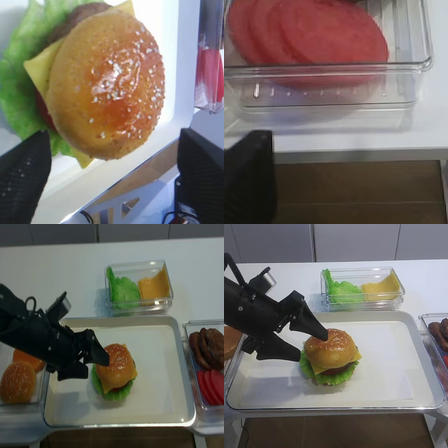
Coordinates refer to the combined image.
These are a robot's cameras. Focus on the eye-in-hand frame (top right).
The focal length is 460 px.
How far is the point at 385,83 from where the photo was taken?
30.2cm

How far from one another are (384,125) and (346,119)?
0.084 feet

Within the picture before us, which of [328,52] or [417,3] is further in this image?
[417,3]

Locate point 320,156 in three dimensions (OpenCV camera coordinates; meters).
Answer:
(-0.009, 0.028, 0.303)

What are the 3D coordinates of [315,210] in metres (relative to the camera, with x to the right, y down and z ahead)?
(-0.045, 0.221, 1.079)

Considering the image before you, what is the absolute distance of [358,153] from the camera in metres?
0.302

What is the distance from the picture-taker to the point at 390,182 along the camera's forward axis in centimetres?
108.8

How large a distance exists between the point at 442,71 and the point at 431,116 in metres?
0.039

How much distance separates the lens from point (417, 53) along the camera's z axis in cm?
31.8

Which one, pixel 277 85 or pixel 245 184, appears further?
pixel 277 85

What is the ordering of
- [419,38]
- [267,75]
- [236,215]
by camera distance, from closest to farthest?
[236,215]
[267,75]
[419,38]

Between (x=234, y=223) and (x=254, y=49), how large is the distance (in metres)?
0.212

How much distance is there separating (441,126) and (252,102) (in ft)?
0.413

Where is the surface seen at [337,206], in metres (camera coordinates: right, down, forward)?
(0.006, 0.213, 1.078)

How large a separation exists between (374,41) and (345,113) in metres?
0.054

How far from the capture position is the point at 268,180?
0.385 feet

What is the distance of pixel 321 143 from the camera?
11.84 inches

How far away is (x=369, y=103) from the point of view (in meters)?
0.308

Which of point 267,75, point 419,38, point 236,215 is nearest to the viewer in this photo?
point 236,215

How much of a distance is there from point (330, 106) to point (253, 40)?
0.066 m

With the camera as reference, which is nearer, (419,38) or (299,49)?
(299,49)

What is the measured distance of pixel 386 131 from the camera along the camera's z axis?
0.304 m

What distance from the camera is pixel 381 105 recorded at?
31.0cm
